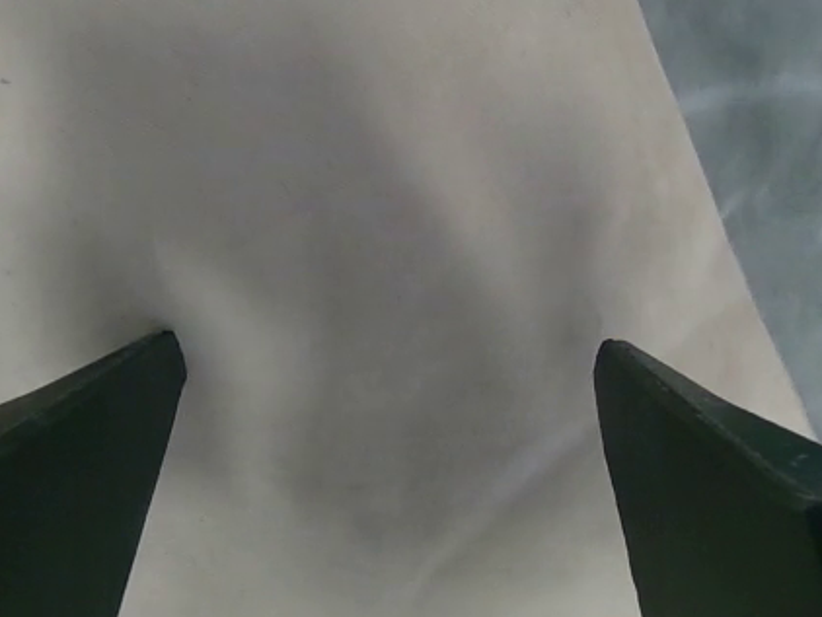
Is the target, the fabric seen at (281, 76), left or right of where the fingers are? Left
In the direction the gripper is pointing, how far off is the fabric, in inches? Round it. 1 inch
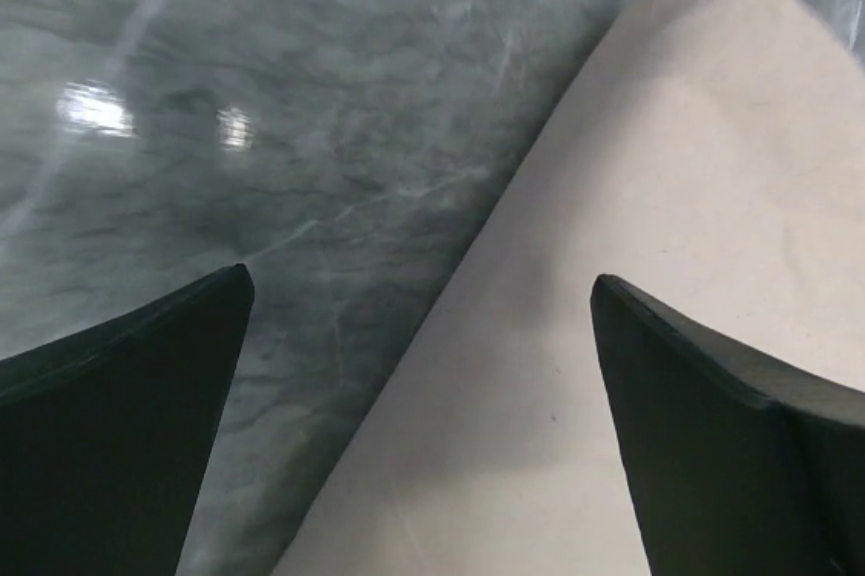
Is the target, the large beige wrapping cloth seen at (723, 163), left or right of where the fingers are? Right
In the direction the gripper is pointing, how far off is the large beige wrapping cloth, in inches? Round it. 2 inches
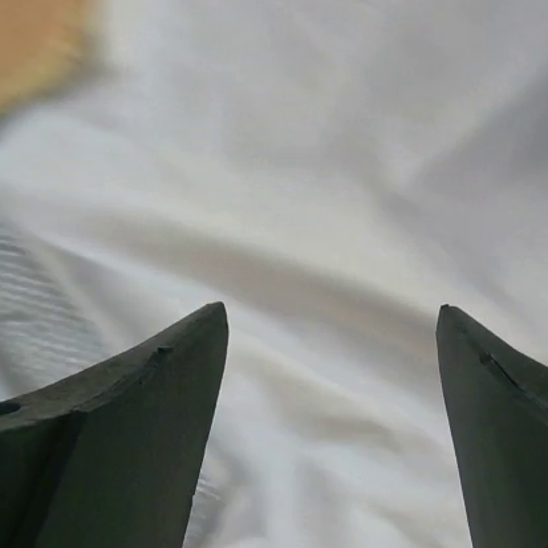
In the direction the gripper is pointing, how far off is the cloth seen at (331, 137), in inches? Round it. 4 inches
